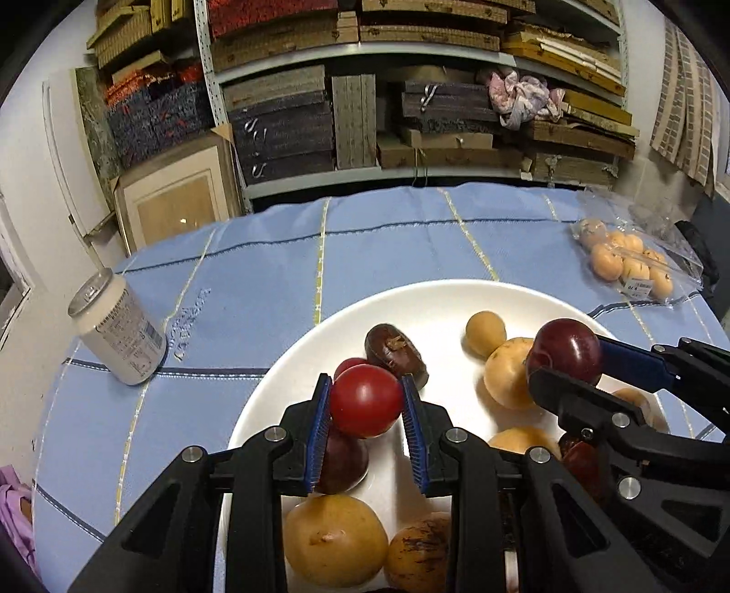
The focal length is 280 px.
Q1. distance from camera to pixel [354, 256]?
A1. That's 270 mm.

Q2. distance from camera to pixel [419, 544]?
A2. That's 78 mm.

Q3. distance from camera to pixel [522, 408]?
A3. That's 134 mm.

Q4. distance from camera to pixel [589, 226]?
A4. That's 226 mm.

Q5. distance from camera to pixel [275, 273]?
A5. That's 261 mm.

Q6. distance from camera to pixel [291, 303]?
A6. That's 232 mm.

